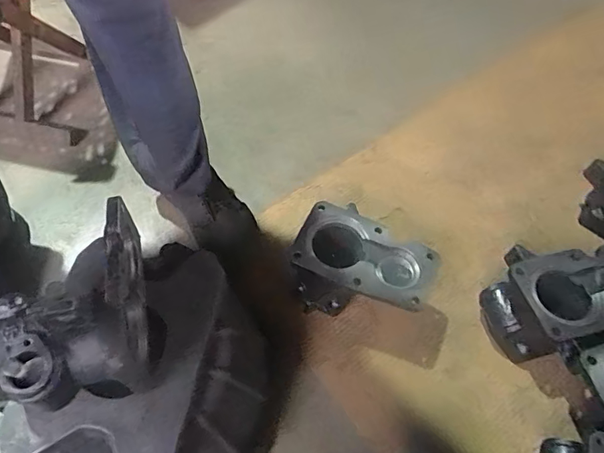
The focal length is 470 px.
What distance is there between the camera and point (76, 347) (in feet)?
1.330

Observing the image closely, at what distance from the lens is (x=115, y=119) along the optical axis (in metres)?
0.672

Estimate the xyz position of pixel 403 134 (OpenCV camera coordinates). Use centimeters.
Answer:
(20.2, -18.4, 95.7)

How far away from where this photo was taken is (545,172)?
2.820 feet

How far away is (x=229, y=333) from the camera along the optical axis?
53.7cm

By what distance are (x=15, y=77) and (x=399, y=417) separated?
85.2 cm

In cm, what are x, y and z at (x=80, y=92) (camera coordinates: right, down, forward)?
(-44.7, -27.0, 91.0)

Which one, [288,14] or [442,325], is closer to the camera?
[442,325]

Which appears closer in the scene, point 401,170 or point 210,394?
point 210,394

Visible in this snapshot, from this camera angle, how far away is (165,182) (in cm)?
71.6

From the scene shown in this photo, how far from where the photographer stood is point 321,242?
73.7cm

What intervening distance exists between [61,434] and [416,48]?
48.25 inches

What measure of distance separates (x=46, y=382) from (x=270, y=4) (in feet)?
3.711

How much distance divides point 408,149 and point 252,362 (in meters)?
0.553

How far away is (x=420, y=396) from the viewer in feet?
2.221

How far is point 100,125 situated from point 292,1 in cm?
67.8

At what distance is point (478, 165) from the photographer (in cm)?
90.6

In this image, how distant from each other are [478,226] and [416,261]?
230mm

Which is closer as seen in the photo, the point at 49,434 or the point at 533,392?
the point at 49,434

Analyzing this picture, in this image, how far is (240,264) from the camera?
0.724m

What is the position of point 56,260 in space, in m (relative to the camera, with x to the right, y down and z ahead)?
(-0.397, 0.054, 0.727)

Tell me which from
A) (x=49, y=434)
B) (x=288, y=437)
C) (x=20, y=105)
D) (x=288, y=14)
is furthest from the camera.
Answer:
(x=288, y=14)

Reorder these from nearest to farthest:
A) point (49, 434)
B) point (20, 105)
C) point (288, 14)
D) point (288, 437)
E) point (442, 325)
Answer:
point (49, 434) < point (288, 437) < point (442, 325) < point (20, 105) < point (288, 14)
